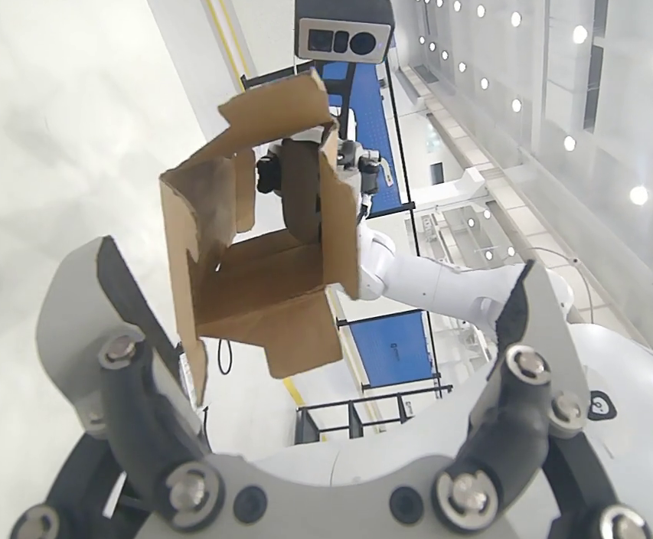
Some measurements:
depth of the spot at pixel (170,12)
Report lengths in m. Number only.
1.887
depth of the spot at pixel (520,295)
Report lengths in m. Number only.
0.104
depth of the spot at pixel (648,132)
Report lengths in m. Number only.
3.376
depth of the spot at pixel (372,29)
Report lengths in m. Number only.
0.229
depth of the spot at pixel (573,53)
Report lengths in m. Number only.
3.980
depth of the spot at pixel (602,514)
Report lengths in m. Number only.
0.060
